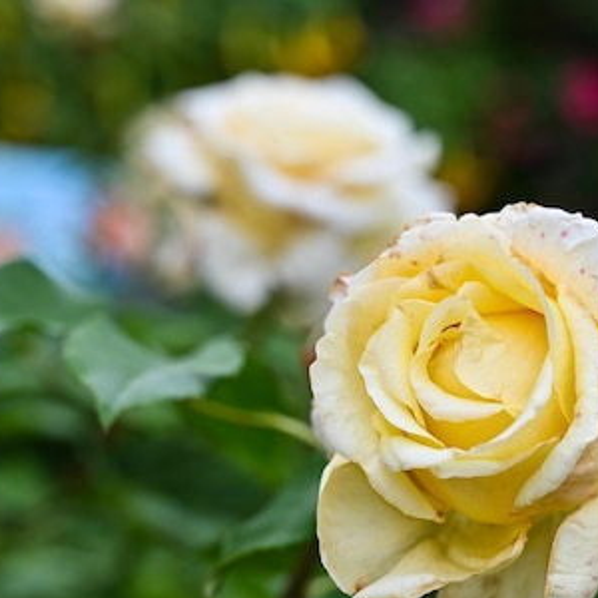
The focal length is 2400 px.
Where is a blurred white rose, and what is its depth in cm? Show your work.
Location: (288, 182)
Edge pixels: (144, 174), (447, 194)
Span in pixels = √((447 - 144)² + (194 - 174)²) = 304 px
Real span ≈ 9.6 cm
Distance = focal length · real span / span in pixels = 2400 · 9.6 / 304 = 75.8 cm
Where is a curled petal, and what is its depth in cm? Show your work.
Location: (399, 543)
Edge pixels: (319, 525), (503, 565)
Span in pixels = √((503 - 319)² + (565 - 525)²) = 188 px
Real span ≈ 3.5 cm
Distance = focal length · real span / span in pixels = 2400 · 3.5 / 188 = 44.7 cm
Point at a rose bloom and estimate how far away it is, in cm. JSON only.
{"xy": [519, 433], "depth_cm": 43.8}
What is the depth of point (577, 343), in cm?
44.2
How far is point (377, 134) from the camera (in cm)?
76.9
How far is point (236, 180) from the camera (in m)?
0.762
